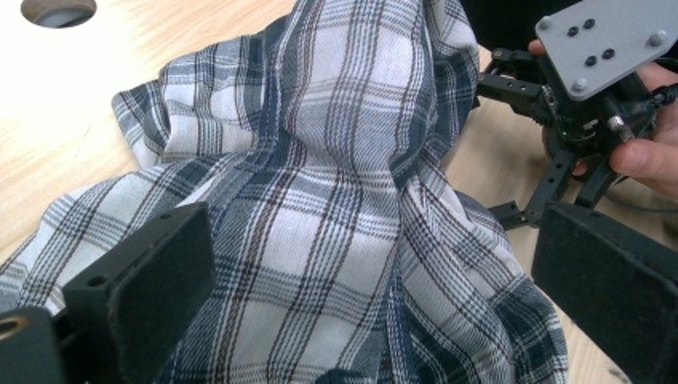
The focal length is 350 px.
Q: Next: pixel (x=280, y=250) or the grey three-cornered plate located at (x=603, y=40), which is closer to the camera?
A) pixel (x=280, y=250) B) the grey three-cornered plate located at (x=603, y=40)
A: A)
